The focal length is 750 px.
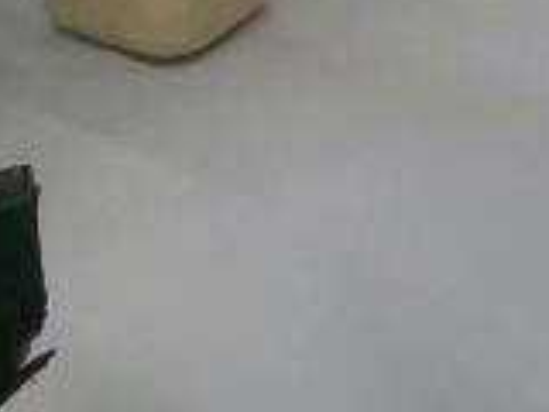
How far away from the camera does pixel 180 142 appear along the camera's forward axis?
0.266 meters

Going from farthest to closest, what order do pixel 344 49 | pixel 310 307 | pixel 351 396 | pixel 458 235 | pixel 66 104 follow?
1. pixel 344 49
2. pixel 66 104
3. pixel 458 235
4. pixel 310 307
5. pixel 351 396

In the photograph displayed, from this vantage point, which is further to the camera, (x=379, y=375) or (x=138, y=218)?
(x=138, y=218)

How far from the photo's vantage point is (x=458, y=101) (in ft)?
0.939

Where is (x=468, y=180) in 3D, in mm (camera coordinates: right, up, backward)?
(65, 9, -250)

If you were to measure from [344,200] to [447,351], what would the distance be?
0.064m

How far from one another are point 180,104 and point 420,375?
0.144 metres

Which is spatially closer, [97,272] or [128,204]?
[97,272]

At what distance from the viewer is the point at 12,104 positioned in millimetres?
284

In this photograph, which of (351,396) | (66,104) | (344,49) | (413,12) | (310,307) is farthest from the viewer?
(413,12)

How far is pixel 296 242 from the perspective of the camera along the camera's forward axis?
0.228m

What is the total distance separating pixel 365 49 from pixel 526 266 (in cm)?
13.3

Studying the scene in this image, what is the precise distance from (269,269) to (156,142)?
2.91 inches

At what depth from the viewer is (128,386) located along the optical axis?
189mm

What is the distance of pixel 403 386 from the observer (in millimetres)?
189

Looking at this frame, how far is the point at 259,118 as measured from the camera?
10.89 inches

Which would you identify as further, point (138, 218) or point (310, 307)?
point (138, 218)

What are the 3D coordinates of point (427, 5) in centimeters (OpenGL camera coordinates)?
(7.2, 9.5, -34.9)

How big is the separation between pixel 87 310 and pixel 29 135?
0.090 meters

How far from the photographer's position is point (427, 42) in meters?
0.320

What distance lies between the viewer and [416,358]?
195 mm

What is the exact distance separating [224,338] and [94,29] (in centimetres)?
16.2

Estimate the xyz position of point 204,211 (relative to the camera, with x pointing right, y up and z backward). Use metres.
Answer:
(-0.022, -0.001, -0.238)
